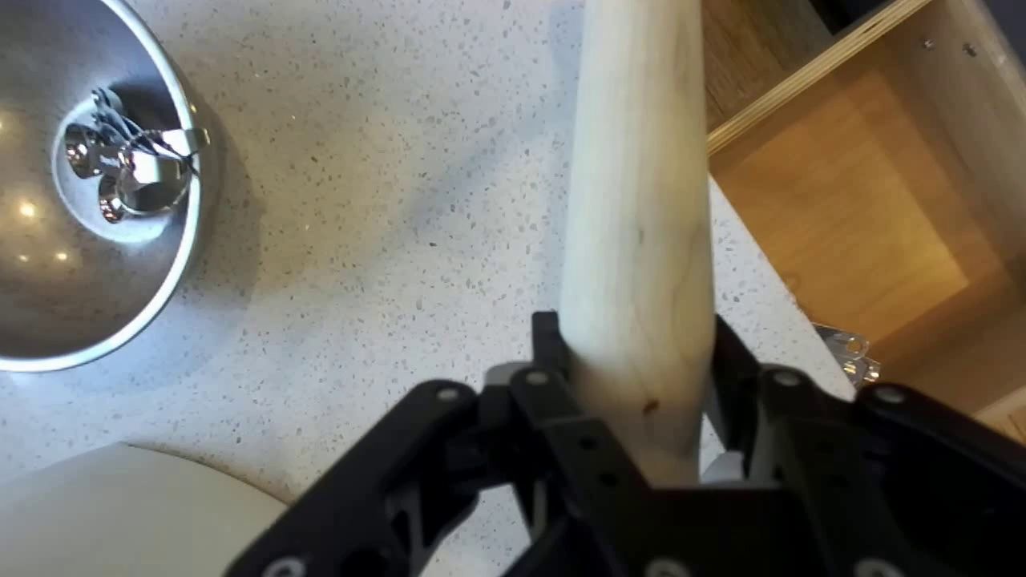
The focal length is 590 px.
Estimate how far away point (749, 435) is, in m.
0.13
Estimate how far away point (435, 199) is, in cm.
32.9
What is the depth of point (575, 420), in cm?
10.5
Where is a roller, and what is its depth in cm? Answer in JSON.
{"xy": [642, 159], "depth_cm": 15.8}
